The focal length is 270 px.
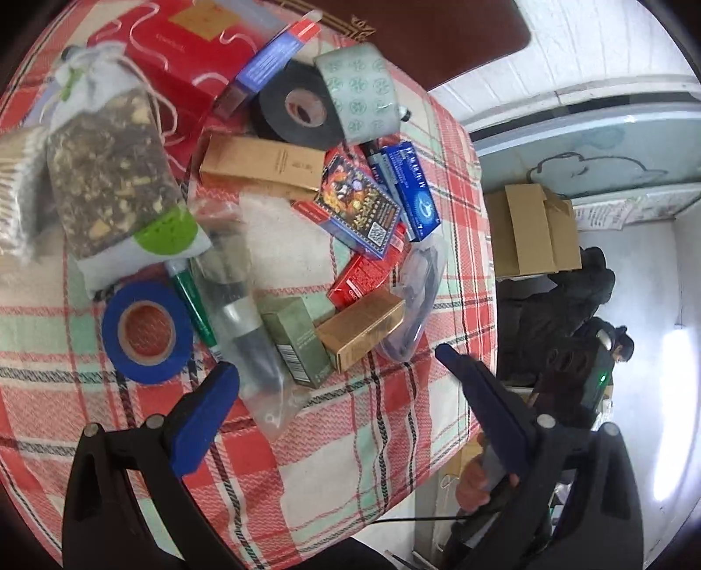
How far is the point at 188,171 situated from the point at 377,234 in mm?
153

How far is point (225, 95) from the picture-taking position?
114 millimetres

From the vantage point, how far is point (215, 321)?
139mm

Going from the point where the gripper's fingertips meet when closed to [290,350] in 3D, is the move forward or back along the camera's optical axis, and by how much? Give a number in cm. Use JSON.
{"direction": "forward", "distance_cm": 3.0}

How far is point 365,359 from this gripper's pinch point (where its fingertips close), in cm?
9.7

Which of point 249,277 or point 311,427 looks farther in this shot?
point 311,427

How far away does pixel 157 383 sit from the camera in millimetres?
117

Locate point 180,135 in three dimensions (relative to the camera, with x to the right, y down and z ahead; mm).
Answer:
(-98, -87, 114)

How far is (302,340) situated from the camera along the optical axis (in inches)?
6.53

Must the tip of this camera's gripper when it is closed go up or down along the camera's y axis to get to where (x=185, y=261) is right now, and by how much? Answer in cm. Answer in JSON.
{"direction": "up", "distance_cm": 4.8}

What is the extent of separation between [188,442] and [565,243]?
1.407m

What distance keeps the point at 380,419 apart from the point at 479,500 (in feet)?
0.410

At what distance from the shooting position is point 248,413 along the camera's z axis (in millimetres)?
151

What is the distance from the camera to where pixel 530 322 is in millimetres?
1326

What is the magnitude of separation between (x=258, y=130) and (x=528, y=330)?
5.477ft

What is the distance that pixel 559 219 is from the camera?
0.952m

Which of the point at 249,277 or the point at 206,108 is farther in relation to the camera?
the point at 249,277

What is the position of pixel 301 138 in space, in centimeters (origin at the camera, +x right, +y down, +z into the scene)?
(-3.3, -9.7, 15.7)

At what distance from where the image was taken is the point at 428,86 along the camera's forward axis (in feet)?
1.183

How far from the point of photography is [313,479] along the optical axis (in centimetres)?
17.2

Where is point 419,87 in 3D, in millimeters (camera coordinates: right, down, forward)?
(111, -323, 340)

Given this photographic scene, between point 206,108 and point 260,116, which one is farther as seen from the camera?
point 260,116

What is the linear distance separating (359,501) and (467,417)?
228mm

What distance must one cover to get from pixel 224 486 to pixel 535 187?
45.69 inches

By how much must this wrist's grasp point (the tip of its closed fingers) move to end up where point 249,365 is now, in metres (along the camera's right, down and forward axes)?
(-0.060, 0.013, 0.017)

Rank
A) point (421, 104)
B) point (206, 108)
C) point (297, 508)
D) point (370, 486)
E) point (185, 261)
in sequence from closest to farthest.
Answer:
1. point (206, 108)
2. point (185, 261)
3. point (297, 508)
4. point (370, 486)
5. point (421, 104)

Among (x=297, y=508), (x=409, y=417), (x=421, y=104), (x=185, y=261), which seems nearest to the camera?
(x=185, y=261)
